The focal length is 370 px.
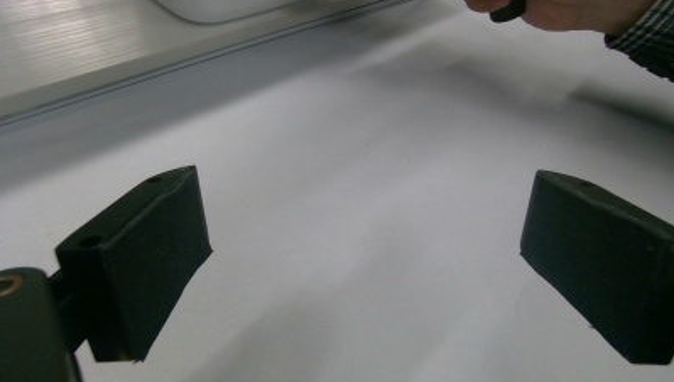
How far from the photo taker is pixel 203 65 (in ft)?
0.768

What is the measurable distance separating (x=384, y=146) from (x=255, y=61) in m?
0.107

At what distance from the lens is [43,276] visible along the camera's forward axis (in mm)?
61

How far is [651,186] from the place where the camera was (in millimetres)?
219

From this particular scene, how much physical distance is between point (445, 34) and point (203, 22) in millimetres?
192

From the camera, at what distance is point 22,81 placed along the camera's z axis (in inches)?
7.08

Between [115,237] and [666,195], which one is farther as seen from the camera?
[666,195]

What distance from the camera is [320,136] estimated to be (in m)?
0.206

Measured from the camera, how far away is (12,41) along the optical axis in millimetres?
203

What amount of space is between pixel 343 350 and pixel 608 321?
0.086m

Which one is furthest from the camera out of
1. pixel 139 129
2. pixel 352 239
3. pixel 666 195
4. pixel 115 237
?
pixel 666 195

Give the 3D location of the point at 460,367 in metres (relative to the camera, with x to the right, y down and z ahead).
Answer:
(0.046, 0.065, 0.134)

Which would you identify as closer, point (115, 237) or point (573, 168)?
point (115, 237)

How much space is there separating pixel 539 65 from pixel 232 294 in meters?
0.296

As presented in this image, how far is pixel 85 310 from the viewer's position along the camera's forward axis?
63 millimetres

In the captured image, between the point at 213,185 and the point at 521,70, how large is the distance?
25.1cm

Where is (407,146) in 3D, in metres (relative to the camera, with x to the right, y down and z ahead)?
(0.041, -0.026, 0.211)

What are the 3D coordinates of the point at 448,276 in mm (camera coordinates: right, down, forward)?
(49, 37, 159)

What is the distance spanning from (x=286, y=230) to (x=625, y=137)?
0.243 metres

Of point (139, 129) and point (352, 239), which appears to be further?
point (139, 129)

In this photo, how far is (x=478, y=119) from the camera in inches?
9.33

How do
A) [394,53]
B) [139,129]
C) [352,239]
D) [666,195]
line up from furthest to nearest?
[394,53] → [666,195] → [139,129] → [352,239]

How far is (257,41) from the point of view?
254 mm
